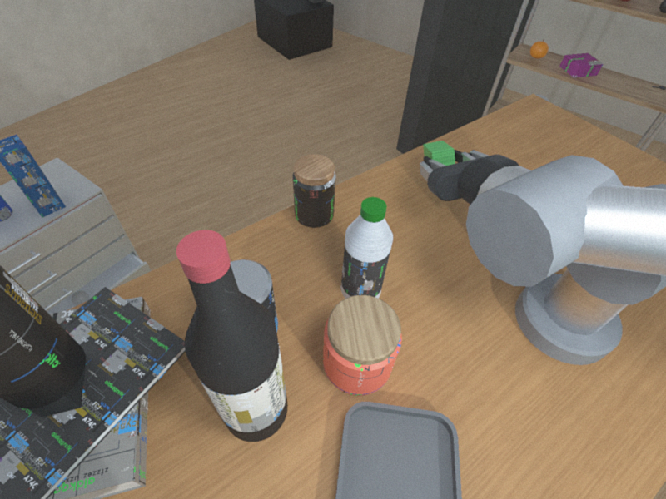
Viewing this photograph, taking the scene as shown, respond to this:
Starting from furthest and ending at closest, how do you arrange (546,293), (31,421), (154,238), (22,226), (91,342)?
1. (154,238)
2. (22,226)
3. (546,293)
4. (91,342)
5. (31,421)

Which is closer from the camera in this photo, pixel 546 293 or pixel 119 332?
pixel 119 332

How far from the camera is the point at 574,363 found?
525 mm

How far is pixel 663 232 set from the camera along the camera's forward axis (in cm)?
32.5

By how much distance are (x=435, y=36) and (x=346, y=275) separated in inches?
63.33

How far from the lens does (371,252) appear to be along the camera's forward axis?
19.10 inches

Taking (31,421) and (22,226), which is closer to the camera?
(31,421)

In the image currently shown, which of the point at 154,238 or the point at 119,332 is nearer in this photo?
the point at 119,332

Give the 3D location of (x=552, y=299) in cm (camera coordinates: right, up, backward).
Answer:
(28.9, -6.6, -52.7)

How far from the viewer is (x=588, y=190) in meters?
0.356

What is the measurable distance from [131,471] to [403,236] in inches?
18.98

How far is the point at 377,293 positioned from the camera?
0.570 m

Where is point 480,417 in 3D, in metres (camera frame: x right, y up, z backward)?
(0.178, -0.203, -0.483)

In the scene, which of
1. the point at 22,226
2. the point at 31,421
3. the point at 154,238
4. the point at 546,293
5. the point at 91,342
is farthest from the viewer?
the point at 154,238

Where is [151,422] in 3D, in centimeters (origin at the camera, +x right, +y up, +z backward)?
(-21.2, -20.2, -46.6)

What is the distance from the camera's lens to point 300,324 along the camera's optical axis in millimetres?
554

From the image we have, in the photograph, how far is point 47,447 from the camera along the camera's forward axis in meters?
0.405

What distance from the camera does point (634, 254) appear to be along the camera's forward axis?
33.9 centimetres

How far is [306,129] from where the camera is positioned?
7.913ft

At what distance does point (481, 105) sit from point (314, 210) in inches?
82.24

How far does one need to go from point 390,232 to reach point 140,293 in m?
0.369

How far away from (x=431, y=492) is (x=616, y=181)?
0.363 meters

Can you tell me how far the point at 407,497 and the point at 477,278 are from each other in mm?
325
